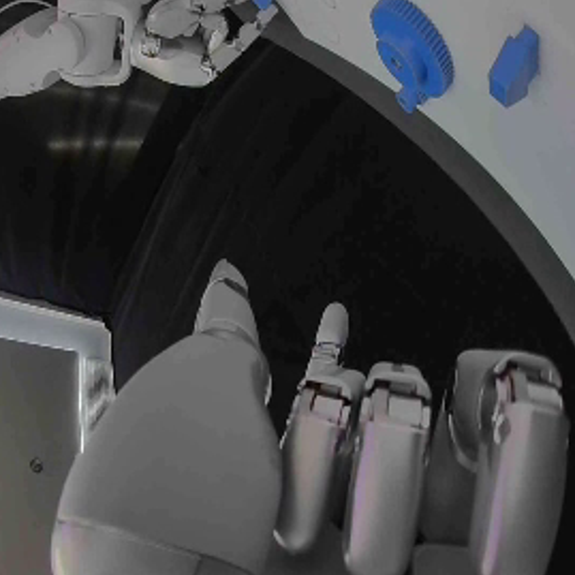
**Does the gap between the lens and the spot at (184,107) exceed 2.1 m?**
No.

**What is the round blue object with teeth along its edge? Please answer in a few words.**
A blue gear

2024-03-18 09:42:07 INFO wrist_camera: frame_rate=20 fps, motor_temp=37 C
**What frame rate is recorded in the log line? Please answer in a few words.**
20 fps

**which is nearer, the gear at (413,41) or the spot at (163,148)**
The gear at (413,41).

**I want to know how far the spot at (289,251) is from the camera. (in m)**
0.666 m.

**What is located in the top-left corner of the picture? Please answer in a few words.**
Another robotic hand

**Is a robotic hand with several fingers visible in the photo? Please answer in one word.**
Yes

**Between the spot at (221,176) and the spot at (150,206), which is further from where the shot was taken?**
The spot at (150,206).

